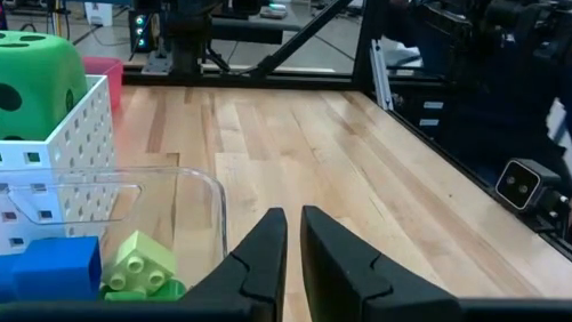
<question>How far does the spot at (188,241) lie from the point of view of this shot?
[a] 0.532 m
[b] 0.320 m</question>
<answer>b</answer>
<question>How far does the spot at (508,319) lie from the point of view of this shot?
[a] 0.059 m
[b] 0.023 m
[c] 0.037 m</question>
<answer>c</answer>
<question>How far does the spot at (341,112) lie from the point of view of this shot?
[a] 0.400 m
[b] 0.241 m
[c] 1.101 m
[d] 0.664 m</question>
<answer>d</answer>
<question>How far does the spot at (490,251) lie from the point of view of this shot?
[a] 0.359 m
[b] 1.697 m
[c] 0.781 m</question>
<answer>a</answer>
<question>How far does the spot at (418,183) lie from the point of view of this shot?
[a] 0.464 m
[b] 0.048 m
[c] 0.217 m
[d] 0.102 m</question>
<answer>a</answer>
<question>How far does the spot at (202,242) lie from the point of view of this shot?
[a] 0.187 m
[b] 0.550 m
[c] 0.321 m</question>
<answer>c</answer>
